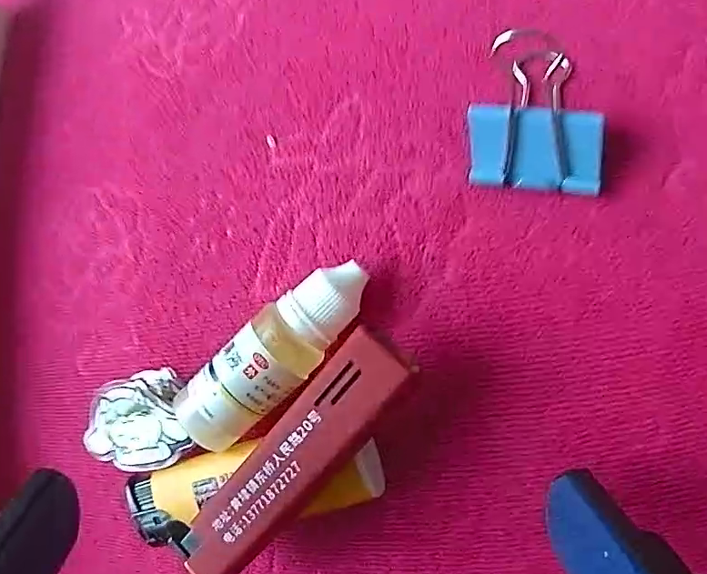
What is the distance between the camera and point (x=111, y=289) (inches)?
Close to 6 inches.
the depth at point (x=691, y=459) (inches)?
Somewhere near 4 inches.
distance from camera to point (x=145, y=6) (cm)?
Approximately 18 centimetres.
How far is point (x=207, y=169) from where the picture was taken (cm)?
About 16 centimetres from the camera.
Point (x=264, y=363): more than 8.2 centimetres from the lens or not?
yes
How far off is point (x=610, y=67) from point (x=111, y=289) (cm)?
I get 16 centimetres.
